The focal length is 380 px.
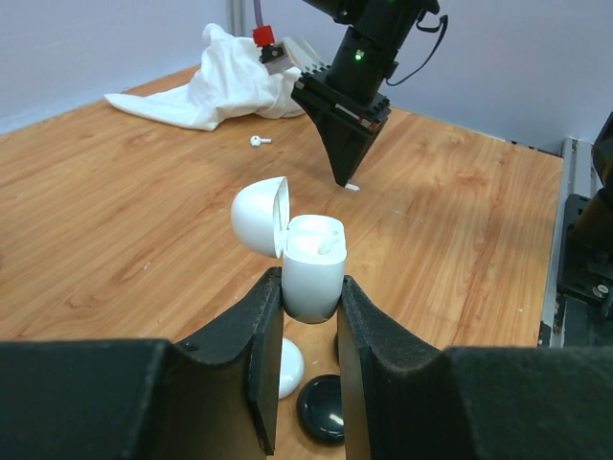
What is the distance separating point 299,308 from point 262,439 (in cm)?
4.1

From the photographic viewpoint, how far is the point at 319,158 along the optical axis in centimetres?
54.0

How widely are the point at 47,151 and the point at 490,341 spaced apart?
0.582m

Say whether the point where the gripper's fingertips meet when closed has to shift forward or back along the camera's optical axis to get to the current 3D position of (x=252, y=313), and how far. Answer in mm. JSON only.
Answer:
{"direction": "back", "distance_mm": 53}

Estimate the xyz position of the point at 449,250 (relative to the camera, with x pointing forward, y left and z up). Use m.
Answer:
(0.416, -0.153, -0.019)

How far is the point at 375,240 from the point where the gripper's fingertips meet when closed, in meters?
0.281

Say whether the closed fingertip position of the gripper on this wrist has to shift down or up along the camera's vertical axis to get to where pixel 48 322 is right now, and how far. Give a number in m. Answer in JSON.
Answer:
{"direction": "down", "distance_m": 0.057}

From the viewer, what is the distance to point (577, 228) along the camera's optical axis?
16.90 inches

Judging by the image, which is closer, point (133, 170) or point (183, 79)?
point (133, 170)

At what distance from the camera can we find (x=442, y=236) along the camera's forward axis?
1.422 ft

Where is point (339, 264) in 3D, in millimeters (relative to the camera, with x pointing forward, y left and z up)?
(114, -8, -10)

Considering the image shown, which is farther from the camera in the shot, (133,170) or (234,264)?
(133,170)

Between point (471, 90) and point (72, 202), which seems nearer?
point (72, 202)

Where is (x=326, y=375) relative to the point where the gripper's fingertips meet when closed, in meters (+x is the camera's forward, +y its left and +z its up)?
(0.132, -0.011, -0.088)

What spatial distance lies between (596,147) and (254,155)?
40.9 cm

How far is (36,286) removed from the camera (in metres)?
0.337

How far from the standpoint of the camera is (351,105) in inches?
14.93

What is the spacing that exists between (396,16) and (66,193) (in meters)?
0.409

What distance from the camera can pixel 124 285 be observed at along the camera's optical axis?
346 mm

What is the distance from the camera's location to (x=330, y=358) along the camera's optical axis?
1.009 feet

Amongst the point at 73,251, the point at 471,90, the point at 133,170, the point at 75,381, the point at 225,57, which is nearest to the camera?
the point at 75,381

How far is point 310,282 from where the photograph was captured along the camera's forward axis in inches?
4.47

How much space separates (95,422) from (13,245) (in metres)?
0.443

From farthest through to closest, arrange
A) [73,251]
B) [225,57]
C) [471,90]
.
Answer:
1. [471,90]
2. [225,57]
3. [73,251]

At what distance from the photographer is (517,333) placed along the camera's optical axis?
1.117ft

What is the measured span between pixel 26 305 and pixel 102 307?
0.065 metres

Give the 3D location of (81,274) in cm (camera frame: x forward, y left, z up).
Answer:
(35.2, 21.9, -3.9)
